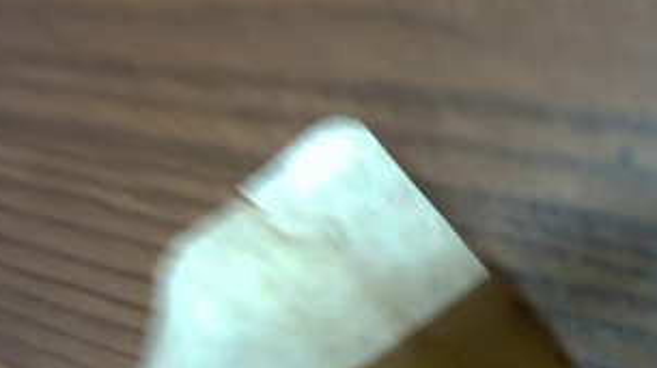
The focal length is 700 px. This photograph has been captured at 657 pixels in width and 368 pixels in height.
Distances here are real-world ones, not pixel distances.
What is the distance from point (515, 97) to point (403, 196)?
0.033 metres

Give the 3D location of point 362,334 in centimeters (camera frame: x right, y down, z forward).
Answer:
(0.7, 3.1, 14.1)

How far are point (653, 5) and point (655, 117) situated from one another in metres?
0.025

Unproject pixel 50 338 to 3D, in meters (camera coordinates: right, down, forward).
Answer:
(-0.071, 0.041, 0.188)

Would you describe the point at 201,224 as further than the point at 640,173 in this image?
Yes

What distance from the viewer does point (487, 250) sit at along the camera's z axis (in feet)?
0.485

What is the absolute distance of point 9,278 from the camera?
197 mm

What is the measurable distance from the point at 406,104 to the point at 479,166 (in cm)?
2.3

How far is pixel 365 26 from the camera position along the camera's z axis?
0.172 metres

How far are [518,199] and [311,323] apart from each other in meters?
0.051

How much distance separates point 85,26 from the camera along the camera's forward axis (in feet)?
0.675

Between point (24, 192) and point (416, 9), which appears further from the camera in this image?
point (24, 192)

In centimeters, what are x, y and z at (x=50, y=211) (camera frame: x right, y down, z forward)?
(-7.3, 0.8, 19.7)

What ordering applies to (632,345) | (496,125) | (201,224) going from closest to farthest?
(632,345), (496,125), (201,224)

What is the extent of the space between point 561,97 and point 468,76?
0.022 m

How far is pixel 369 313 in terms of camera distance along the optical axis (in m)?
0.143

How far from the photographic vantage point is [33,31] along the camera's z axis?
0.698 feet

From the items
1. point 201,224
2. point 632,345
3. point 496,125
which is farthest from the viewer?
point 201,224

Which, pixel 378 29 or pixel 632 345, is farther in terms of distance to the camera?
pixel 378 29

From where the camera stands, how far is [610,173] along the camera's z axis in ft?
0.463

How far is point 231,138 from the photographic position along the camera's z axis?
0.180 meters

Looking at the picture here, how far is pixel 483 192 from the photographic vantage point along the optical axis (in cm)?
15.1
